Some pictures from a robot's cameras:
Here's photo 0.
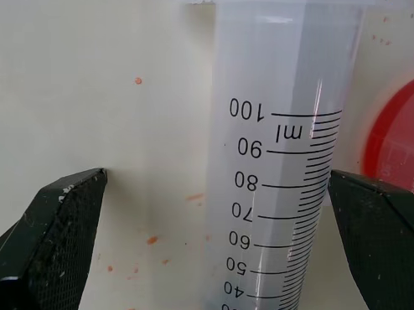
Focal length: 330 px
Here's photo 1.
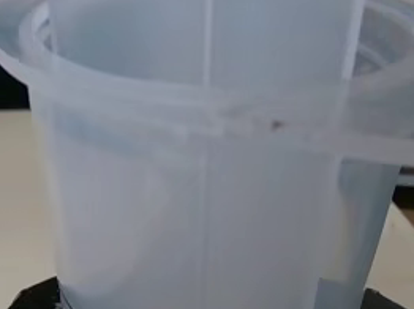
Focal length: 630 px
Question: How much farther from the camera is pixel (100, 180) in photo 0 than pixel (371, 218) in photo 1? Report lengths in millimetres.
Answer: 27 millimeters

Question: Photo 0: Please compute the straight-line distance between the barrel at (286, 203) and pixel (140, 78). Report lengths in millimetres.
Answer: 53 millimeters

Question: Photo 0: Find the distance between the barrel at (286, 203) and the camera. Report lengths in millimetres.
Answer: 87 millimeters

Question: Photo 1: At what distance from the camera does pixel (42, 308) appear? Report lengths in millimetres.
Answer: 73 millimeters

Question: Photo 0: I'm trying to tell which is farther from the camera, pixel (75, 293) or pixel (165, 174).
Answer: pixel (165, 174)

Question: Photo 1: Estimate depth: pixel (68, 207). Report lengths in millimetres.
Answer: 62 millimeters

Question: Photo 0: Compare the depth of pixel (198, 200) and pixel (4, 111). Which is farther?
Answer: pixel (198, 200)

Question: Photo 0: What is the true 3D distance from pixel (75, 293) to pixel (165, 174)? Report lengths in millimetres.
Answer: 46 millimeters

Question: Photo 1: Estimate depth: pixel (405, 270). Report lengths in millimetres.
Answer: 416 millimeters

